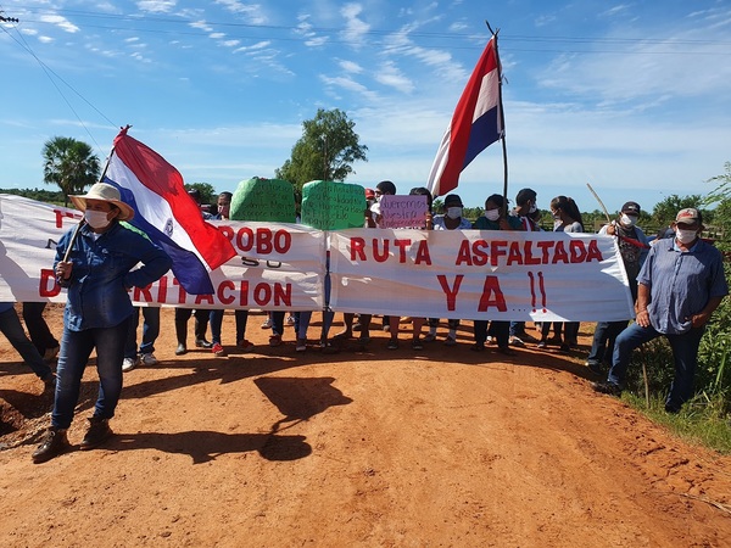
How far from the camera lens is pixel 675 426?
4996 mm

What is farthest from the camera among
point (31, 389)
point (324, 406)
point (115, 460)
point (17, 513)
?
point (31, 389)

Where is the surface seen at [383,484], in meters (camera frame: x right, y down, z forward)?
(0.13, 1.56, 3.73)

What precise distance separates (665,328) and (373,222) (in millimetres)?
4109

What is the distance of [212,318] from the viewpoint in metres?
7.05

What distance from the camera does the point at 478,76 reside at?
689 cm

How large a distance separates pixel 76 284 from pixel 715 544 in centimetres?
506

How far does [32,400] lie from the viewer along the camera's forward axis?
237 inches

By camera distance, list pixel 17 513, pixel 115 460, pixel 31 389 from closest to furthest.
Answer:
pixel 17 513
pixel 115 460
pixel 31 389

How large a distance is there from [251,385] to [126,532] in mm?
2384

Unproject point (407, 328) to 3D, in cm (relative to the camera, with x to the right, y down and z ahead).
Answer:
(74, 95, 880)

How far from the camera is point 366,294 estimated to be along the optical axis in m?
6.95

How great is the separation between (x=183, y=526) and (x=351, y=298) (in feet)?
13.2

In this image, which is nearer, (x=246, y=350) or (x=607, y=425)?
(x=607, y=425)

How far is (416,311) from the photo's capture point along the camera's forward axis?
6.89 m

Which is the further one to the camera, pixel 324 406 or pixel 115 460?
pixel 324 406

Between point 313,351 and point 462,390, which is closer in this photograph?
point 462,390

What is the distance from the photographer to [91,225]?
425 centimetres

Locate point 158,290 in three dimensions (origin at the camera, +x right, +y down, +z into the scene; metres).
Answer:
(-2.69, 0.21, 6.56)

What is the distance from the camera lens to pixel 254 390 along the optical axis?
17.8 feet

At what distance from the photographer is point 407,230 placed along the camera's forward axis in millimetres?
6926

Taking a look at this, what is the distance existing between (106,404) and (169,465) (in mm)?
921

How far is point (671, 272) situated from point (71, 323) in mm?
5788
